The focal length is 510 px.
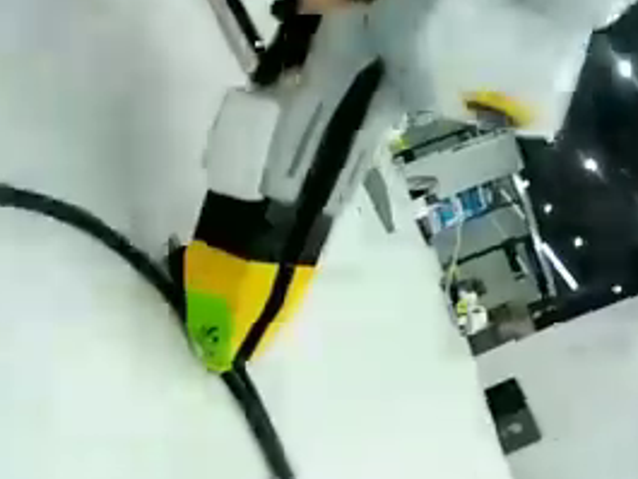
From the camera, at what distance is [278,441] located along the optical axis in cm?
19.1

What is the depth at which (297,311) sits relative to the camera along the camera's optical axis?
28.8cm

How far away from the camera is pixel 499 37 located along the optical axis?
0.386 ft

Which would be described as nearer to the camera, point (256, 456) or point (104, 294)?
point (104, 294)

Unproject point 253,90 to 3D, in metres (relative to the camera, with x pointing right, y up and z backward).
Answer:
(-0.024, 0.050, -0.163)

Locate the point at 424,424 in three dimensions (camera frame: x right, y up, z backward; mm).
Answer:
(99, -178, -455)

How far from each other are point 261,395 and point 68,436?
0.11m

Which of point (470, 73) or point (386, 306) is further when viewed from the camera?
point (386, 306)

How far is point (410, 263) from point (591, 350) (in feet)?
9.35

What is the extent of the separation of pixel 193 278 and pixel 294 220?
0.04 meters

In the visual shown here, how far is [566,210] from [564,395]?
301.3 cm

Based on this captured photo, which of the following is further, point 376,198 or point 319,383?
point 376,198

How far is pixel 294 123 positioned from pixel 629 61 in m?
4.84

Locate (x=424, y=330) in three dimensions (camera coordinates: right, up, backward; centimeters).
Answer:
(15.0, -13.0, -69.7)

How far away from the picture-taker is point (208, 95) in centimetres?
29.0

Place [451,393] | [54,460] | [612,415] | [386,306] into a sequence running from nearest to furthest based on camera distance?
[54,460] < [386,306] < [451,393] < [612,415]

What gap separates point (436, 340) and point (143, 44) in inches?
25.60

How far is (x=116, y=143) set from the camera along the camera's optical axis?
0.19 m

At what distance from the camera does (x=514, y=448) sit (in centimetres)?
260.0

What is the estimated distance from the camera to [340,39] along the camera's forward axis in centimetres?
14.8

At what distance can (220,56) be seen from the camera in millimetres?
332

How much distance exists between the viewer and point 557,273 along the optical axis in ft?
15.78

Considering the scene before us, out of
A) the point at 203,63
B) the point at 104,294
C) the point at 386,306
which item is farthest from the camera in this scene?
the point at 386,306
